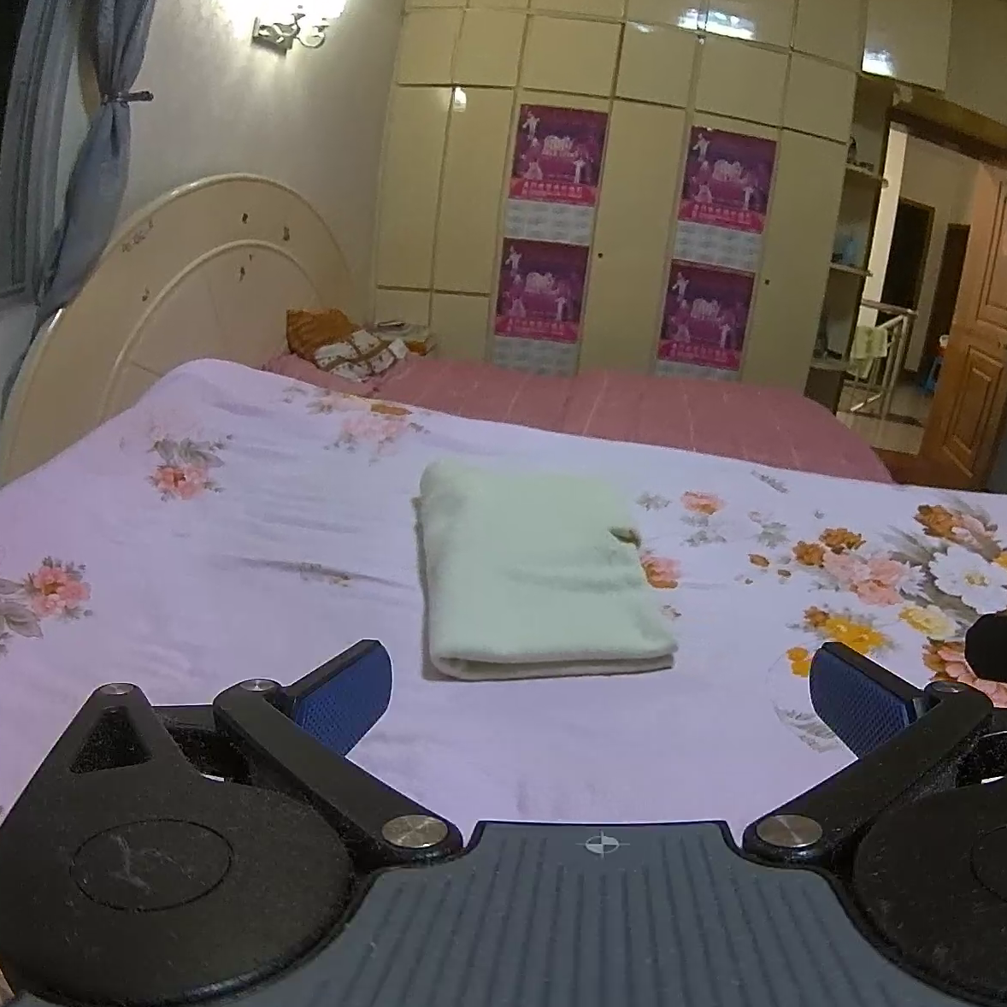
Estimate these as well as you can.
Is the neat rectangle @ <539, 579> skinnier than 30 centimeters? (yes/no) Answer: yes
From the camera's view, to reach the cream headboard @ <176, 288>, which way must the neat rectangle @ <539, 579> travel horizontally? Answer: left
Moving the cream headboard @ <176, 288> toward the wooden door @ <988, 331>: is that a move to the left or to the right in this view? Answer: right
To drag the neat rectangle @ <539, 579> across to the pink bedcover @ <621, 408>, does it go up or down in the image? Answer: up
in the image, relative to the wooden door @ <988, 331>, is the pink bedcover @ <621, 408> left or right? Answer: left
